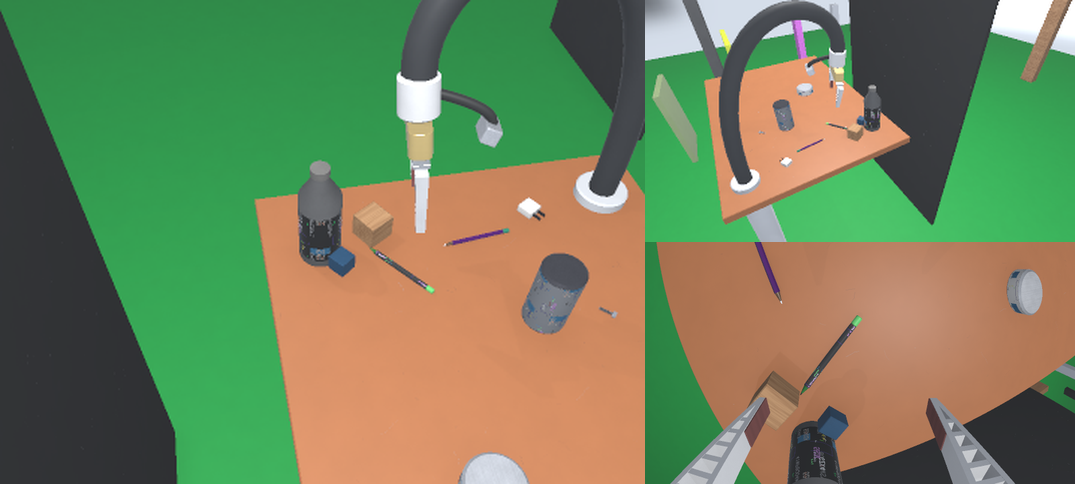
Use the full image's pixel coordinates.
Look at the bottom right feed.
- camera depth of the cube at (777, 399): 24.0 centimetres
- closer: the can at (1025, 291) or the pencil at (768, 269): The pencil
- sensor-to-pen at (831, 353) distance: 27.6 centimetres
- viewer distance to point (891, 259): 26.1 centimetres
